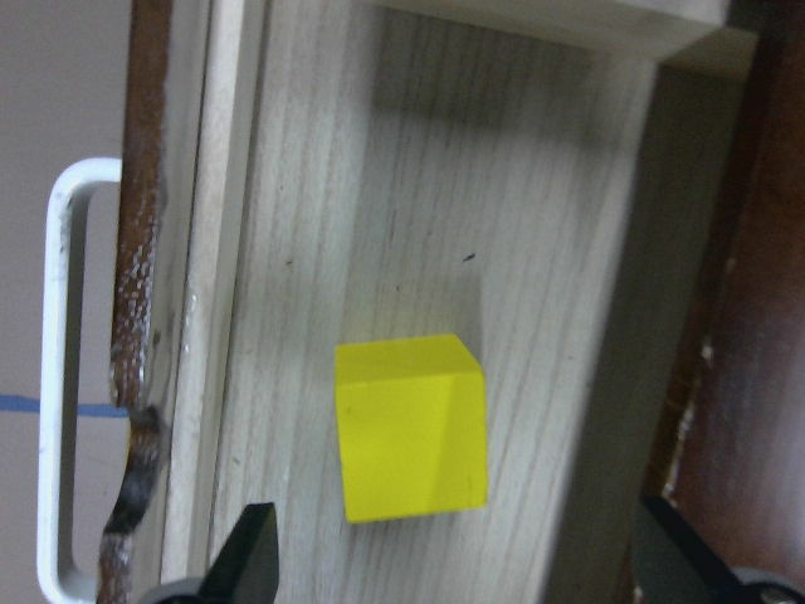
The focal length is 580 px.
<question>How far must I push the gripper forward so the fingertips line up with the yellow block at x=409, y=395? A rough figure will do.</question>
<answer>3cm</answer>
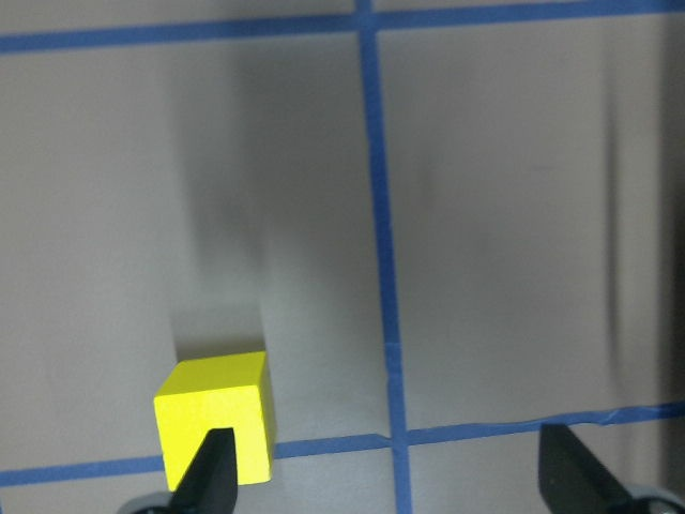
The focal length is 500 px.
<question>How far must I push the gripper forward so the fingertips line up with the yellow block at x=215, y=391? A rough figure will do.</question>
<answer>8cm</answer>
